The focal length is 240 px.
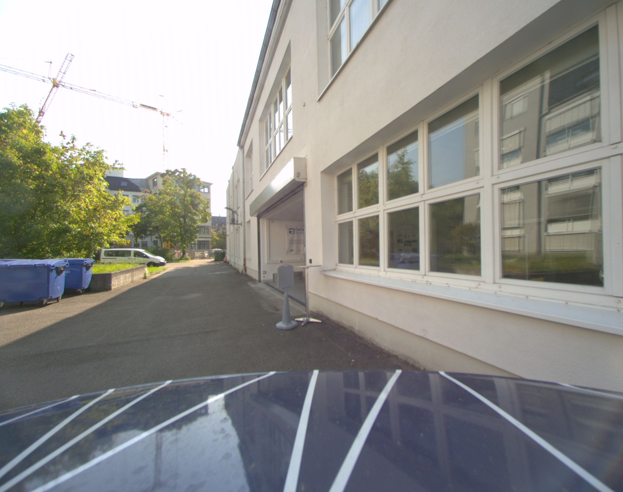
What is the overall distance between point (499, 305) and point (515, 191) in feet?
3.36

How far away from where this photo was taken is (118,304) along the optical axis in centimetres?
819

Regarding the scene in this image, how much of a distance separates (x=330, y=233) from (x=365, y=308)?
204 cm

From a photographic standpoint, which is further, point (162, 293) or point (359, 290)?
point (162, 293)

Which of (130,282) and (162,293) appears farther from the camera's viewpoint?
(130,282)

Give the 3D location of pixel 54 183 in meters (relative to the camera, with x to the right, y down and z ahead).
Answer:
(-11.23, -2.75, 10.97)

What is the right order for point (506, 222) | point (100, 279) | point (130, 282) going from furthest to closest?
1. point (130, 282)
2. point (100, 279)
3. point (506, 222)

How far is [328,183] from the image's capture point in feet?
17.1

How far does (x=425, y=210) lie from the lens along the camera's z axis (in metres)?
2.99

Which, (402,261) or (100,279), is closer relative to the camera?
(402,261)

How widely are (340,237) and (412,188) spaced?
6.38 feet

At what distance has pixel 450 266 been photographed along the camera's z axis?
22.7 feet

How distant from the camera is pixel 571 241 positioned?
658 cm

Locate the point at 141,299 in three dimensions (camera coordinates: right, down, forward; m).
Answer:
(-6.08, 1.93, 8.89)

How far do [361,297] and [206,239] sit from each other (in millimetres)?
72275

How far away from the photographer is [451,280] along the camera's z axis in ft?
22.7

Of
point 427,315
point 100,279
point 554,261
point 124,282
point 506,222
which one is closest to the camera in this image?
point 506,222

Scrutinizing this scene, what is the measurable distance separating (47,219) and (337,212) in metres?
13.9

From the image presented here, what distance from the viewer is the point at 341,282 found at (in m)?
4.83

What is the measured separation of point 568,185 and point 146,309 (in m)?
9.29

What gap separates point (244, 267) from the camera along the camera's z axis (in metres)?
15.8

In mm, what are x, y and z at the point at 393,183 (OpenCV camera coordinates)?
(1675, -1282, 4955)

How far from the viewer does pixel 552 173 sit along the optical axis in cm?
432
